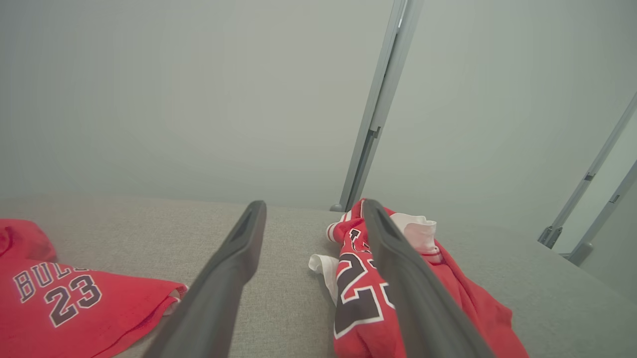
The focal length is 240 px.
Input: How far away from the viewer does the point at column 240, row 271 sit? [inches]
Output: It's 2.9 inches away.
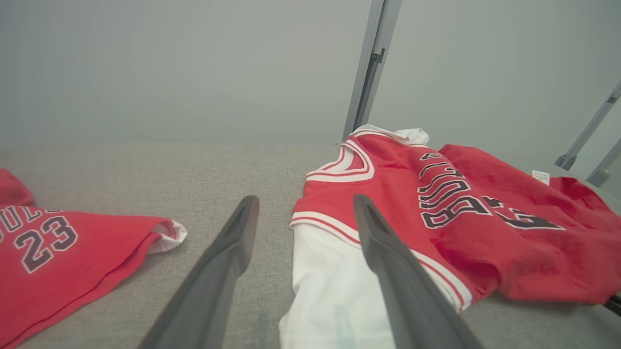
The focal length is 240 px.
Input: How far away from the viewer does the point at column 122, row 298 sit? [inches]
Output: It's 5.9 inches away.
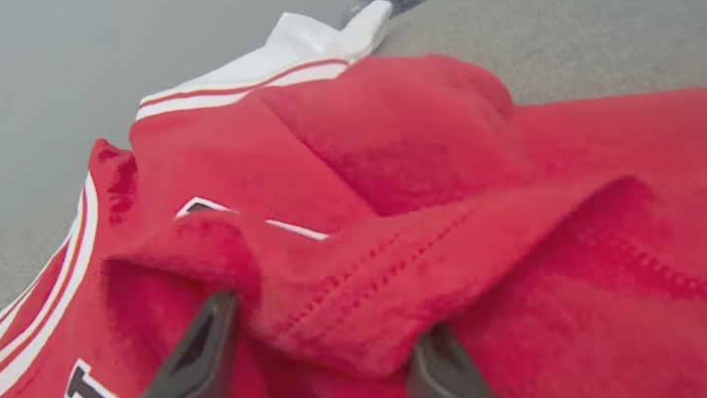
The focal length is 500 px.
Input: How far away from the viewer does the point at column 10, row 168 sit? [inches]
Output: It's 23.7 inches away.
